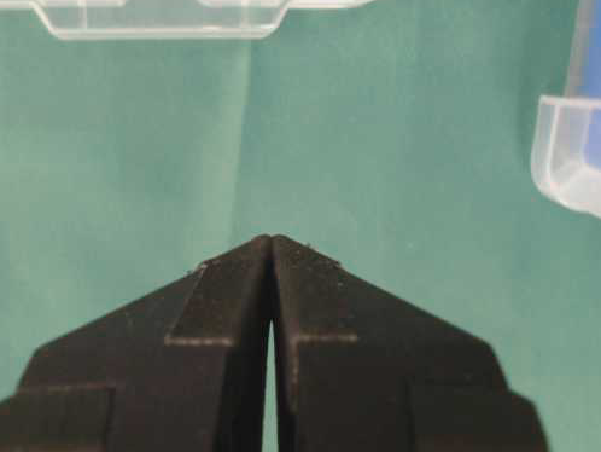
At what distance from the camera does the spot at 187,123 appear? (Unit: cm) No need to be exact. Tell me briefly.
It's 31 centimeters away.
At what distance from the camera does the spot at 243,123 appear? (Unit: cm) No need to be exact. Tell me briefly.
It's 32 centimeters away.
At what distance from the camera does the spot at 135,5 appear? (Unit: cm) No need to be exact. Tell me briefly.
It's 29 centimeters away.
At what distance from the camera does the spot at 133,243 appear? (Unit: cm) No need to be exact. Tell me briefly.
It's 32 centimeters away.
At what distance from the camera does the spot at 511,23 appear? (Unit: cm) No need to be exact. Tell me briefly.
It's 33 centimeters away.
